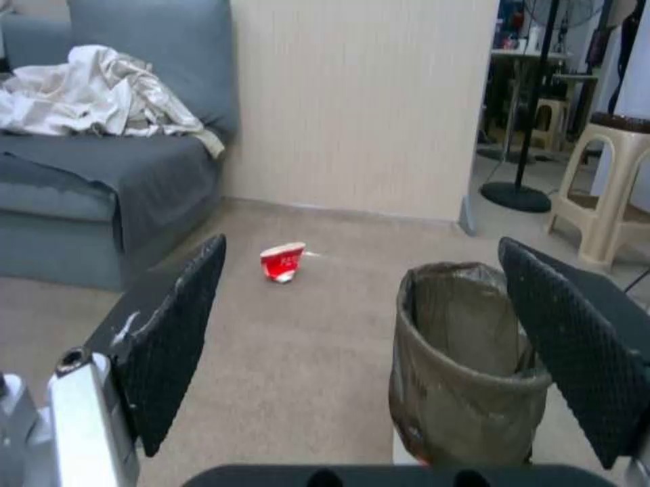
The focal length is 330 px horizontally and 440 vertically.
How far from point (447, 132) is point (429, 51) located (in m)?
0.282

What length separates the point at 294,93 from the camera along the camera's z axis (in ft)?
4.980

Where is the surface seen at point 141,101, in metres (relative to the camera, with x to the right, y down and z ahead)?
(-0.681, -0.407, 1.228)

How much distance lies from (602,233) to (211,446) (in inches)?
62.54

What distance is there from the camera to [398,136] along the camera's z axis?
5.079ft

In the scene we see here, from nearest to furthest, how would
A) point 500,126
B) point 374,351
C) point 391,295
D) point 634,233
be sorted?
1. point 374,351
2. point 391,295
3. point 634,233
4. point 500,126

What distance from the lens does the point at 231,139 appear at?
1.591m

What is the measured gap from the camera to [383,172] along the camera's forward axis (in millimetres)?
1599

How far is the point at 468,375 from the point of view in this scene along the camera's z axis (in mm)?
424

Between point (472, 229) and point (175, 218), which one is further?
point (472, 229)

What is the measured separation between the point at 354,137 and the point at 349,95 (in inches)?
5.62

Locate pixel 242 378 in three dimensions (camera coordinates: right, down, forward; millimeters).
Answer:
(-182, 218, 741)

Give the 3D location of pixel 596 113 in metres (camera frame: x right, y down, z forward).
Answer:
(1.188, -0.443, 1.448)

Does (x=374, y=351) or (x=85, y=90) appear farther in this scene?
(x=85, y=90)

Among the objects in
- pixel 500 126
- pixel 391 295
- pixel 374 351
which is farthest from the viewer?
pixel 500 126

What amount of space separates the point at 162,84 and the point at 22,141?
483mm

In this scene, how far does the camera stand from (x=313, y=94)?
151.4 centimetres

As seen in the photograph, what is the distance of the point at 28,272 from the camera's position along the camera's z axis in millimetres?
961

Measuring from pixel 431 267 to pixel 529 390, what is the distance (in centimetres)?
24.5

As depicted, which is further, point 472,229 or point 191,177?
point 472,229

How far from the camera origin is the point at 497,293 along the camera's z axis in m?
0.602

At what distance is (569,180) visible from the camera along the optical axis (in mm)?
1558

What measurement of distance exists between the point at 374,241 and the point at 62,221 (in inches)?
41.74
